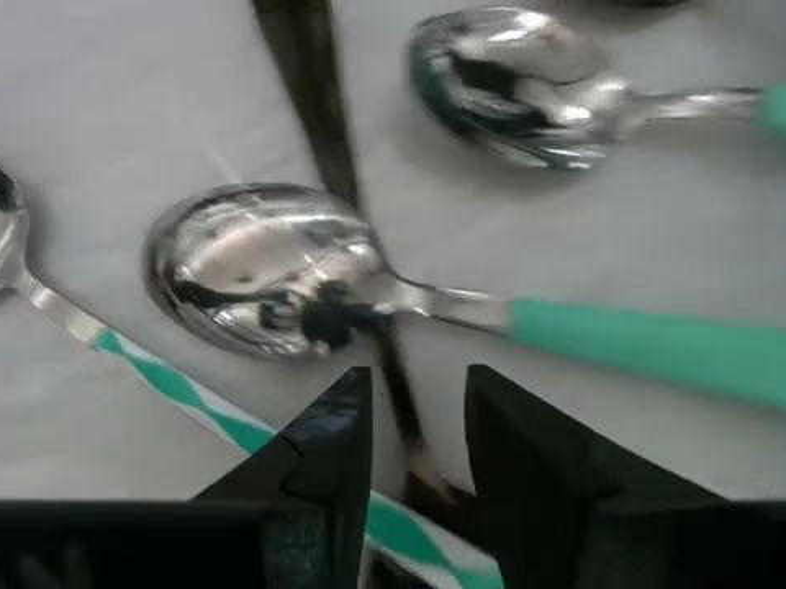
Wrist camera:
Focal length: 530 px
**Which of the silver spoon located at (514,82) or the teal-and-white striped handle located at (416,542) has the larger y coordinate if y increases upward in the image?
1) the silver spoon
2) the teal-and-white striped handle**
1)

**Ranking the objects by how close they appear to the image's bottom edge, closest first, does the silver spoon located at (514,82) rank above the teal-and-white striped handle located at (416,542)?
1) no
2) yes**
1)

